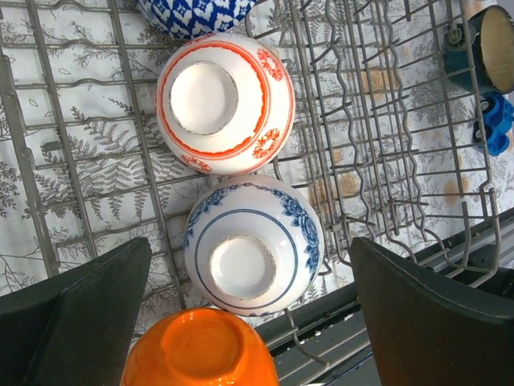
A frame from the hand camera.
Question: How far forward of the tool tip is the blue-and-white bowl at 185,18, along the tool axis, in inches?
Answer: Around 7.2 inches.

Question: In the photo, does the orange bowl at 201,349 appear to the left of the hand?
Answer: Yes.

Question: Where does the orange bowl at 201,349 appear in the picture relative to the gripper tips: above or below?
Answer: Below.

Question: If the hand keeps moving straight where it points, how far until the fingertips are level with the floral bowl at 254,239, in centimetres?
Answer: Around 4.7 centimetres.

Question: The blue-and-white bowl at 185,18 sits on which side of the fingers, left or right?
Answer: Left.

